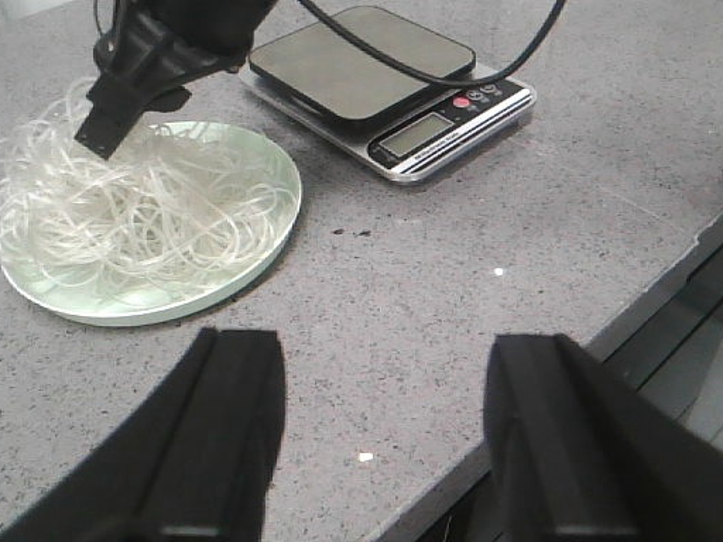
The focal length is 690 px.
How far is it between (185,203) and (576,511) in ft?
1.093

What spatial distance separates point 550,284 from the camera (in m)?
0.397

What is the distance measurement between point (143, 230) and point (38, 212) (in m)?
0.057

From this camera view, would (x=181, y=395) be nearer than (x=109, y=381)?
Yes

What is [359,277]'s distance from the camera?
413 millimetres

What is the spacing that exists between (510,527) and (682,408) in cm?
75.8

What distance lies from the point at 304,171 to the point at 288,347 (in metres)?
0.154

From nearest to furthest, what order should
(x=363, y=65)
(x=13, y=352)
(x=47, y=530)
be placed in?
(x=47, y=530), (x=13, y=352), (x=363, y=65)

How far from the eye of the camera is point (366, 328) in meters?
0.386

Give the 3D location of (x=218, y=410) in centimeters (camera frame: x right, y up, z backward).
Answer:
(-1.9, -1.8, -9.3)

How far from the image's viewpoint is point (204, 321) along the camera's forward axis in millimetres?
399

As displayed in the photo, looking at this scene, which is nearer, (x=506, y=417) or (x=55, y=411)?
(x=506, y=417)

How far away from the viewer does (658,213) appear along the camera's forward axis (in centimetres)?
43.2

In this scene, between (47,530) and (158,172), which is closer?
(47,530)

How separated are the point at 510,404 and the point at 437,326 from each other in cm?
28.4

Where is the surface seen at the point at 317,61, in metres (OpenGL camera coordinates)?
(-0.034, 0.161, -0.524)

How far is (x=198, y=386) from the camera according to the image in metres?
0.098

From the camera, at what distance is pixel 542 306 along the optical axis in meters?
0.386

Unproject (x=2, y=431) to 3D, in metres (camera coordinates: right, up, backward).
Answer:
(-0.177, -0.078, -0.359)

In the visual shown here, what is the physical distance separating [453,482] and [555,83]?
0.346m

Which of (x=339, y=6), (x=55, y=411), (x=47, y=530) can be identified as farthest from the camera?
(x=339, y=6)

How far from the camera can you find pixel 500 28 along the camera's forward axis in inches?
24.42

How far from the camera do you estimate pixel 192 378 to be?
9.9 cm
